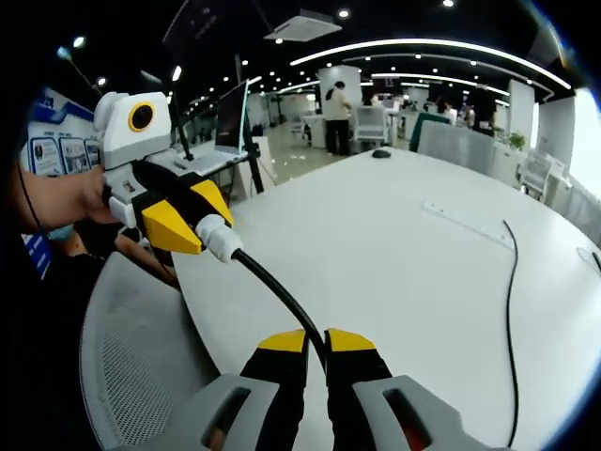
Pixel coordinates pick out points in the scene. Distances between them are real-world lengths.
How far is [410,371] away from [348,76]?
20.005ft

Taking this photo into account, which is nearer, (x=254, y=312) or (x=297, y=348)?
(x=297, y=348)

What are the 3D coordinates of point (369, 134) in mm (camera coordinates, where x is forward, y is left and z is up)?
(2567, -877, 1447)

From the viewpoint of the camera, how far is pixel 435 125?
831 mm

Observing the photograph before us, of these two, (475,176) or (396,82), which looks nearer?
(475,176)

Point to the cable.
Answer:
(282, 296)

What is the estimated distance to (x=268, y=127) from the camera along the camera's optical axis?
496.9 centimetres

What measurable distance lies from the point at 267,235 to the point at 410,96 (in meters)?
6.485

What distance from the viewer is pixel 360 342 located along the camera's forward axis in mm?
83

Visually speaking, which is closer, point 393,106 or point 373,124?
point 373,124

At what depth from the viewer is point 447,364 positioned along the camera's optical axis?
172 mm

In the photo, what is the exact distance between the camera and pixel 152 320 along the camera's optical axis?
0.217 metres

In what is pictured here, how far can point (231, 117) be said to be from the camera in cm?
56.0

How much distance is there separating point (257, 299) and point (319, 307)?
0.343 feet

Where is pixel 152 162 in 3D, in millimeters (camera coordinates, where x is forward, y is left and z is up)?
(132, 145, 66)

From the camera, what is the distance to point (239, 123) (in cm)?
51.1

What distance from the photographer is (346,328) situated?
253 millimetres

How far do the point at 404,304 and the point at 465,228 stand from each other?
30.0 cm
